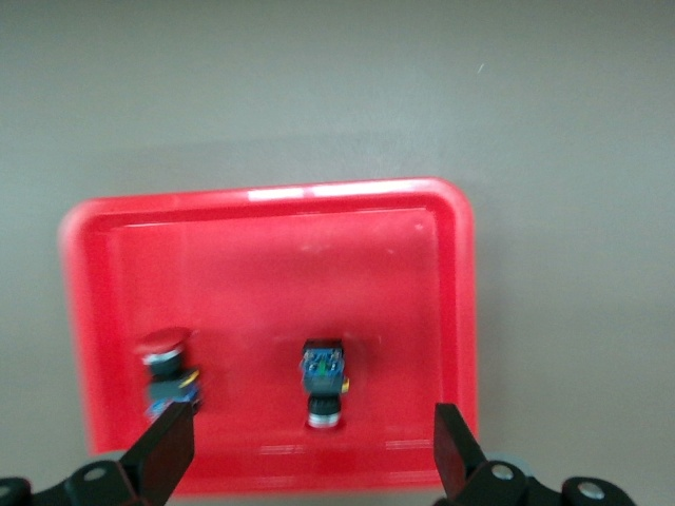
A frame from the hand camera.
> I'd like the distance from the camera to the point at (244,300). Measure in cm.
37.1
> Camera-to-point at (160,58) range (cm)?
34.1
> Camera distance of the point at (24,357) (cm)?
38.5
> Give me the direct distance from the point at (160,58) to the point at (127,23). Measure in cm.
3.9
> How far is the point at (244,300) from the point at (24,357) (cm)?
22.1
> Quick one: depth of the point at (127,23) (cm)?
33.8
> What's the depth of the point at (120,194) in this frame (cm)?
35.9
